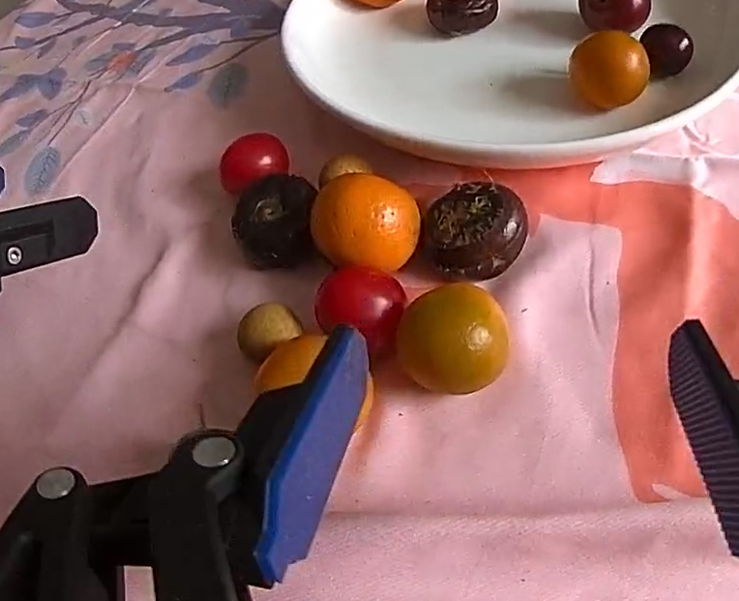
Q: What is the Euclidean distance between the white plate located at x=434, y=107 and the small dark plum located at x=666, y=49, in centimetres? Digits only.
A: 11.7
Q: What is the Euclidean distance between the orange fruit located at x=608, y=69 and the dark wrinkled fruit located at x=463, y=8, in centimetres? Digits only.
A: 10.1
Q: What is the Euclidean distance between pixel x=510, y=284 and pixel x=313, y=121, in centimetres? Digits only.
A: 14.0
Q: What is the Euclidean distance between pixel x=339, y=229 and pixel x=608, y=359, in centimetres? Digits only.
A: 10.4
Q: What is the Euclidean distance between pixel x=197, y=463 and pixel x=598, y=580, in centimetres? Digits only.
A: 11.9
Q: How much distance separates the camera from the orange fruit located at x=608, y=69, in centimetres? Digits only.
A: 22.7
